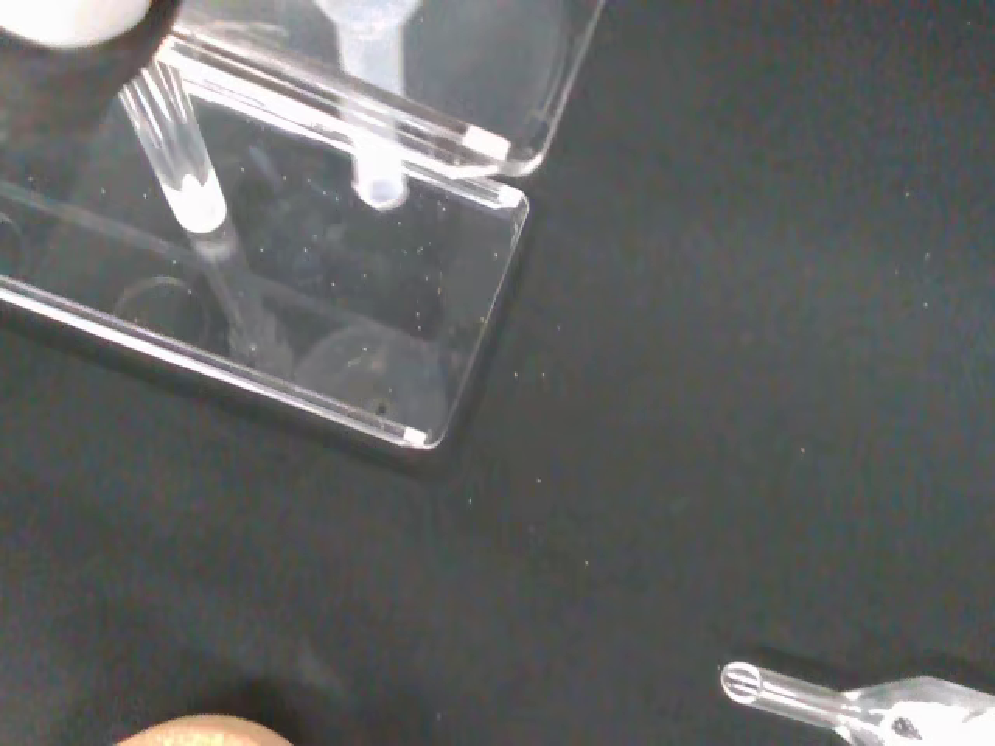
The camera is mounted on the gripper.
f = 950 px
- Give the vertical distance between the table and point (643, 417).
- 0 centimetres
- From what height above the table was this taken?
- 30 centimetres
